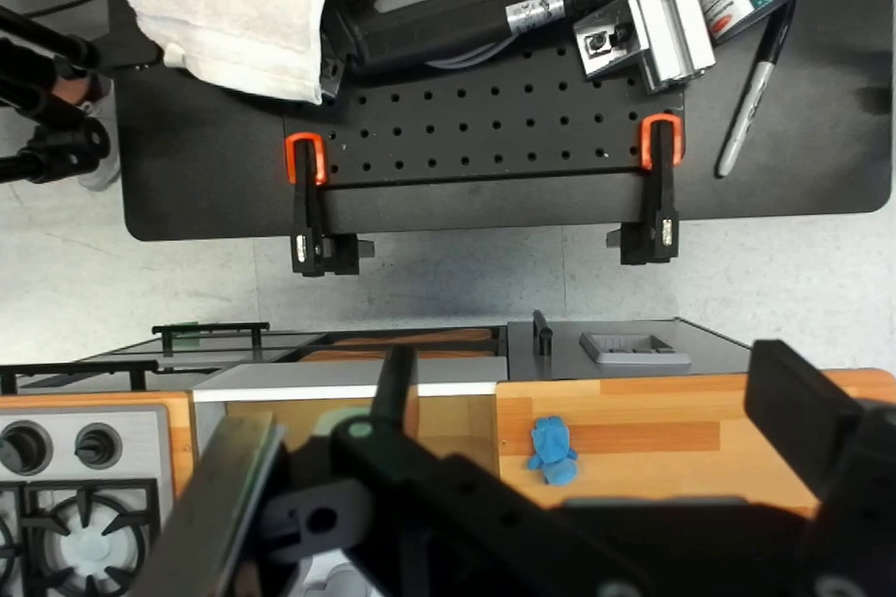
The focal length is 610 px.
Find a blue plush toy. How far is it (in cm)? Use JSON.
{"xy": [553, 458], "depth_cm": 56.9}
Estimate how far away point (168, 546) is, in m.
0.084
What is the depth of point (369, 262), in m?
1.232
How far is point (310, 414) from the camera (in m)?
0.739
